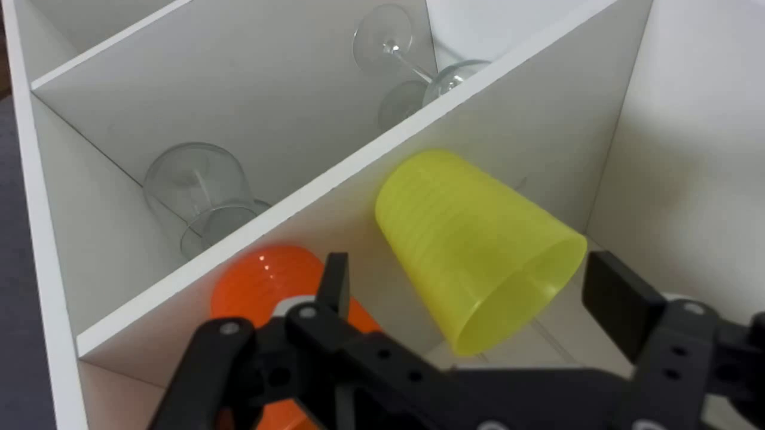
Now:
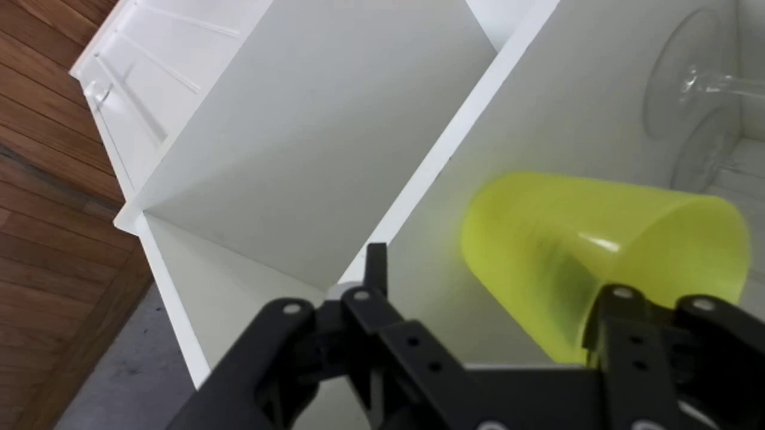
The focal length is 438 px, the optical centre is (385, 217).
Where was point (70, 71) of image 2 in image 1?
out of view
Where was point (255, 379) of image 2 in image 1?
on the gripper
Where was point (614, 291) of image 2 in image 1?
on the gripper
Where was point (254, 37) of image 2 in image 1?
out of view
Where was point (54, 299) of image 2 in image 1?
out of view
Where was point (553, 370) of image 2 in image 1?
on the gripper
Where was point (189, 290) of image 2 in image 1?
[28, 31]
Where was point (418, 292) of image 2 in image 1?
[170, 64]
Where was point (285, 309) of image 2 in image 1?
on the gripper
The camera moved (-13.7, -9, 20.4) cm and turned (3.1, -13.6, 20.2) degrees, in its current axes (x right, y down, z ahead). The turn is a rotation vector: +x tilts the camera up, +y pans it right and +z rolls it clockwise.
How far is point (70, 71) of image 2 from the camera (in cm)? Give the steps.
Same point in image 1: out of view, so can't triangulate
Estimated depth ≈ 92.6 cm
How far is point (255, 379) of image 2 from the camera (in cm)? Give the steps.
Same point in image 1: it moves with the camera, so can't triangulate
Estimated depth ≈ 8.9 cm
